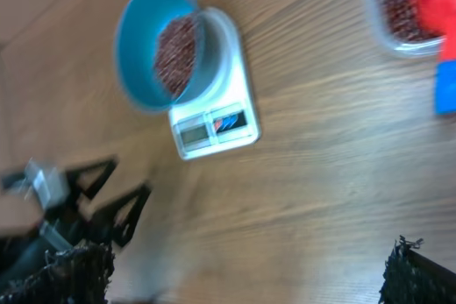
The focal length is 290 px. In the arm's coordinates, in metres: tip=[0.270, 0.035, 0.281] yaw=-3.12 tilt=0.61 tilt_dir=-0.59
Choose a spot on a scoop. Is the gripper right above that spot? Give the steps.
Scoop: pixel (449, 16)
Where the gripper would land: (370, 165)
Offset right in the image: about 0.067 m
Offset up in the image: about 0.145 m
Image right, in the arm's axes = (cos(yaw), sin(yaw)) = (cos(-3.12), sin(-3.12)) = (-1.000, -0.022)
Image up, in the arm's axes = (-sin(yaw), cos(yaw)) = (0.022, -1.000)
Move = offset right * image right + offset up * image up = 0.067 * (-1.000, -0.022) + 0.145 * (0.022, -1.000) = (-0.064, -0.146) m
Goal = tip + move = (0.270, 0.035) + (-0.064, -0.146) = (0.206, -0.111) m
Length of the move = sqrt((-0.064)^2 + (-0.146)^2) = 0.159 m
Lined up (within 0.02 m)? 0.159 >= 0.02, so no
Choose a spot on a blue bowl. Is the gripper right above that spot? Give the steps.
Blue bowl: pixel (149, 15)
Where the gripper would land: (370, 165)
Offset right in the image: about -0.305 m
Offset up in the image: about 0.213 m
Image right, in the arm's axes = (cos(yaw), sin(yaw)) = (cos(-3.12), sin(-3.12)) = (-1.000, -0.022)
Image up, in the arm's axes = (-sin(yaw), cos(yaw)) = (0.022, -1.000)
Move = offset right * image right + offset up * image up = -0.305 * (-1.000, -0.022) + 0.213 * (0.022, -1.000) = (0.310, -0.206) m
Goal = tip + move = (0.270, 0.035) + (0.310, -0.206) = (0.580, -0.171) m
Length of the move = sqrt(0.310^2 + (-0.206)^2) = 0.372 m
Lined up (within 0.02 m)? 0.372 >= 0.02, so no
